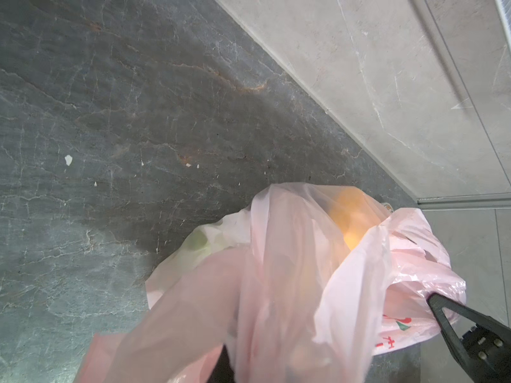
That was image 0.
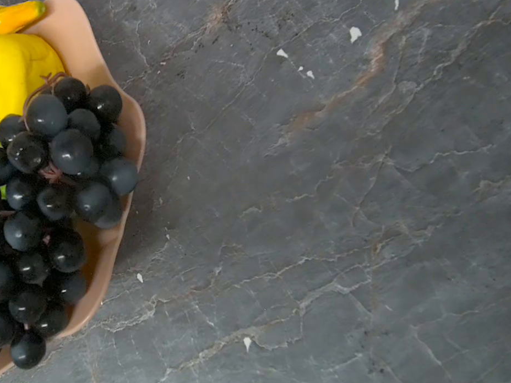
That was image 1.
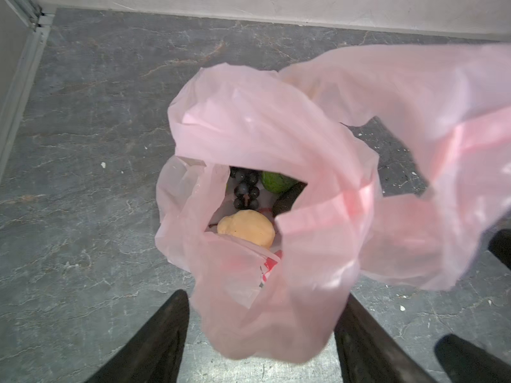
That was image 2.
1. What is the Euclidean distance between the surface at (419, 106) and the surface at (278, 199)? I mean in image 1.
Around 0.102 m
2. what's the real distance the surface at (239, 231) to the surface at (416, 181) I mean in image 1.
Around 0.110 m
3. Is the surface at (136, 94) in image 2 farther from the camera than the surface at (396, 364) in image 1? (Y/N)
Y
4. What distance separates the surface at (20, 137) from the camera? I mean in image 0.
Around 0.208 m
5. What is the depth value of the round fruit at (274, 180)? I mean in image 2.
Around 0.332 m
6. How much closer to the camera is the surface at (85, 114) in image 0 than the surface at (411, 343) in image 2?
0.092 m
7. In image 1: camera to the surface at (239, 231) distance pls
Around 0.257 m
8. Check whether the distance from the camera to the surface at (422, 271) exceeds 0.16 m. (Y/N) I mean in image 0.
Y
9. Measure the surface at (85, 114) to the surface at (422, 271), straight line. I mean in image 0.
Around 0.422 m
